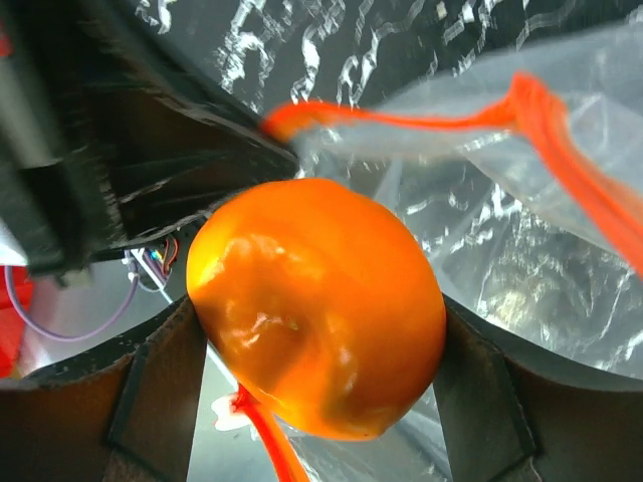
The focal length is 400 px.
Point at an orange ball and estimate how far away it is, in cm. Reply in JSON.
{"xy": [312, 281], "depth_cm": 9.9}
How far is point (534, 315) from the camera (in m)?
0.292
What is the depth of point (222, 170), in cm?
15.7
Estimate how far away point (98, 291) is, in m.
0.595
